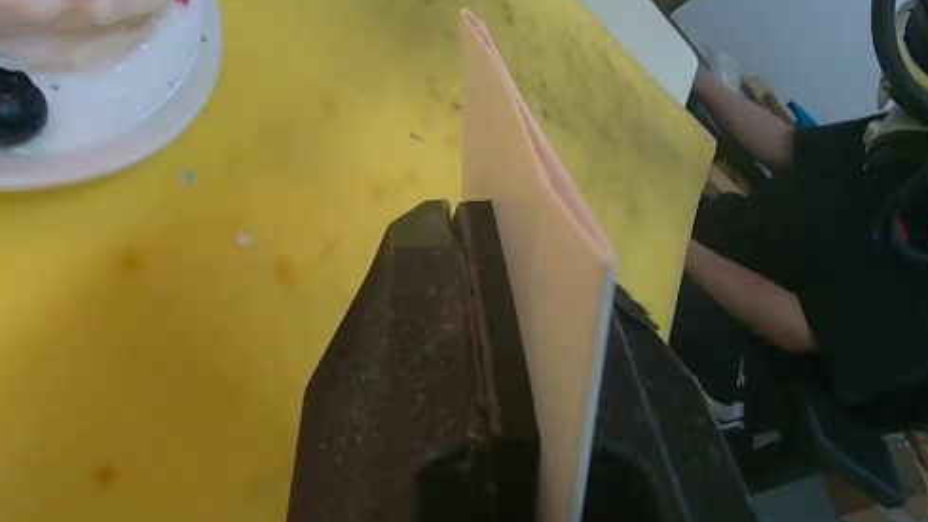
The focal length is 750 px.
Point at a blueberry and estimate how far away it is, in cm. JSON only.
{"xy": [2, 107], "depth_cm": 11.7}
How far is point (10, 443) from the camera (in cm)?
10.9
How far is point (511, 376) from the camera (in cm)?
6.1
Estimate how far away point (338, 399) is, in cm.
6.1
